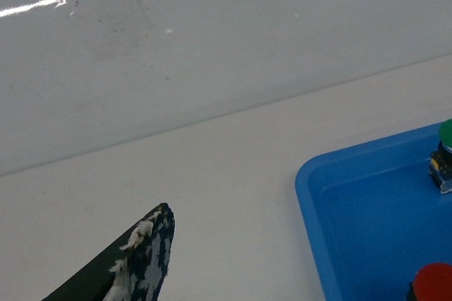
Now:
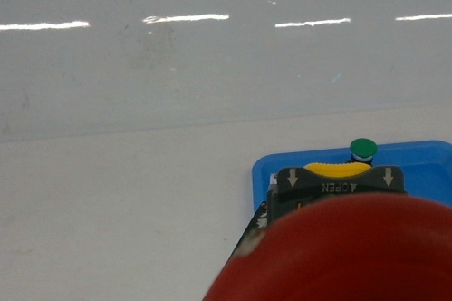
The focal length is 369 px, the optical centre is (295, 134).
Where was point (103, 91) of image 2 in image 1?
[71, 97]
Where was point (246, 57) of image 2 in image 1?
[253, 16]
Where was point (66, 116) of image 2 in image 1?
[33, 138]
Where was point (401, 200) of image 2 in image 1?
on the gripper
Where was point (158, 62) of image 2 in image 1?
[133, 45]
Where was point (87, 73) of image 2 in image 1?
[42, 78]
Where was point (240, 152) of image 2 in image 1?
[270, 153]
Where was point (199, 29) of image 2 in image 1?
out of view
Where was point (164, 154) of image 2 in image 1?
[169, 172]
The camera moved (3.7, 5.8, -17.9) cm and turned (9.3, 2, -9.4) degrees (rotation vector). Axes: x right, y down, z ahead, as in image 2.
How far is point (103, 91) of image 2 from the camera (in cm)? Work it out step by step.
In image 1: (71, 97)
Lens distortion: small
Corrected for the turn = (71, 97) rotated by (-9.3, -2, 9.4) degrees = (60, 119)
Disparity in x = 60 - 103 = -43 px
Pixels from centre = 60 - 295 = -235 px
Depth = (focal length × move right - pixels from centre × move ahead) / disparity = (369 × 3.7 - (-235) × (-17.9)) / (-43) = (1365.3 - 4206.5) / (-43) = -2841.2 / (-43) = 66.1 cm
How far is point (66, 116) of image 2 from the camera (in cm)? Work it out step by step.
In image 1: (33, 138)
Lens distortion: small
Corrected for the turn = (33, 138) rotated by (-9.3, -2, 9.4) degrees = (10, 153)
Disparity in x = 10 - 66 = -56 px
Pixels from centre = 10 - 295 = -285 px
Depth = (focal length × move right - pixels from centre × move ahead) / disparity = (369 × 3.7 - (-285) × (-17.9)) / (-56) = (1365.3 - 5101.5) / (-56) = -3736.2 / (-56) = 66.7 cm
